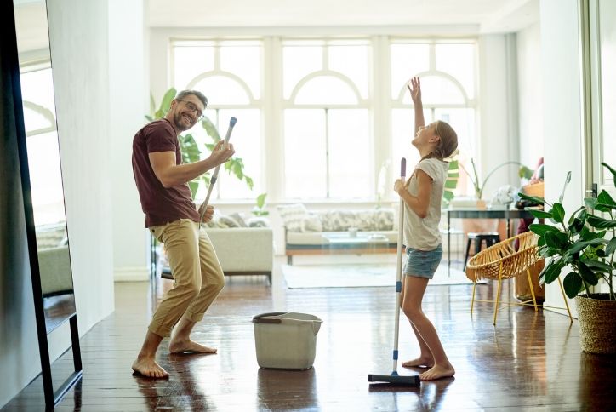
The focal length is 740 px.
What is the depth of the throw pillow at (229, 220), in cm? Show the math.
Opposite edges: (220, 216), (240, 227)
Real span ≈ 23.9 cm
Apparent span = √((240 - 220)² + (227 - 216)²) = 23 px
Depth = focal length × real span / apparent span = 740 × 23.9 / 23 = 769.0 cm
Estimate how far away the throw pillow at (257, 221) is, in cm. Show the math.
Opposite edges: (247, 222), (269, 222)
Real span ≈ 25.6 cm
Apparent span = 269 - 247 = 22 px
Depth = focal length × real span / apparent span = 740 × 25.6 / 22 = 861.1 cm
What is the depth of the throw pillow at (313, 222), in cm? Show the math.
Opposite edges: (302, 222), (321, 222)
Real span ≈ 26.3 cm
Apparent span = 321 - 302 = 19 px
Depth = focal length × real span / apparent span = 740 × 26.3 / 19 = 1024.3 cm
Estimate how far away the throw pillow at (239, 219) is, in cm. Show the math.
Opposite edges: (233, 213), (245, 227)
Real span ≈ 20.4 cm
Apparent span = √((245 - 233)² + (227 - 213)²) = 18 px
Depth = focal length × real span / apparent span = 740 × 20.4 / 18 = 838.7 cm
